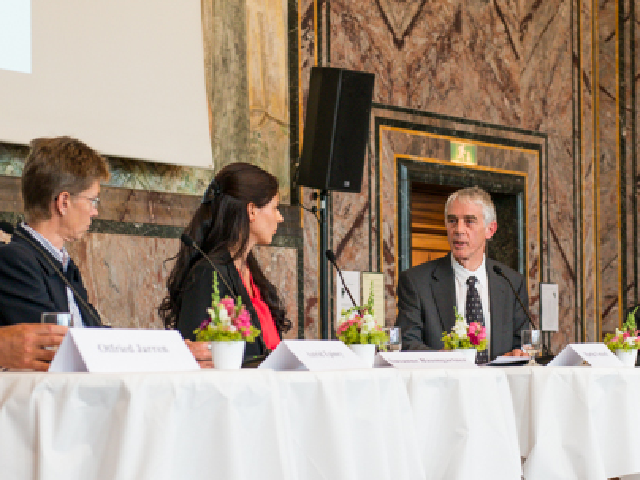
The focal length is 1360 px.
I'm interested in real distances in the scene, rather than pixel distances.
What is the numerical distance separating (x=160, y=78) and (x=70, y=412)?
3.82 m

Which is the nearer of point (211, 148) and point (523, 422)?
point (523, 422)

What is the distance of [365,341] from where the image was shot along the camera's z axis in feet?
10.7

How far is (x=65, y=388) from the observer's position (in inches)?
93.0

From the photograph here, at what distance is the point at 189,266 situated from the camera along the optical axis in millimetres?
3689

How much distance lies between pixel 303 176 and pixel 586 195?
3544mm

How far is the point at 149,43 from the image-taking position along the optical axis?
603 cm

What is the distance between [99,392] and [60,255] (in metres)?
1.17

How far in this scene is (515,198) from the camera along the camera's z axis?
839 centimetres

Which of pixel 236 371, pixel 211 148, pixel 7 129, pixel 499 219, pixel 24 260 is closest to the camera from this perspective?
pixel 236 371

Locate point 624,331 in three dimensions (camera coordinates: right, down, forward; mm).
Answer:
(883, 266, 3911)

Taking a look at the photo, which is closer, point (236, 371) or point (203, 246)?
point (236, 371)

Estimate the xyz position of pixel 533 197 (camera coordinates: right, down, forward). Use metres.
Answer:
(1.34, -0.27, 8.52)

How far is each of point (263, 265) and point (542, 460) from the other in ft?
10.7

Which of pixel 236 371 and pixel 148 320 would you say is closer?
pixel 236 371

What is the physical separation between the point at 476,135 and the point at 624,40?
5.85 ft

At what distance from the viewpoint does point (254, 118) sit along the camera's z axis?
21.7ft

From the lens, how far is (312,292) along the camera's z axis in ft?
22.8

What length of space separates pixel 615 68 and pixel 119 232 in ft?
15.0

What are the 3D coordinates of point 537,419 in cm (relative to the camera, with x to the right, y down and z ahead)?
(56, 46, 347)

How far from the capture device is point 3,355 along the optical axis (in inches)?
99.9

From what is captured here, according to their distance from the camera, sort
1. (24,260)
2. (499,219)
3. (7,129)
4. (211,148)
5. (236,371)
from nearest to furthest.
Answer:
(236,371) < (24,260) < (7,129) < (211,148) < (499,219)

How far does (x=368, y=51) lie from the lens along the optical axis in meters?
7.37
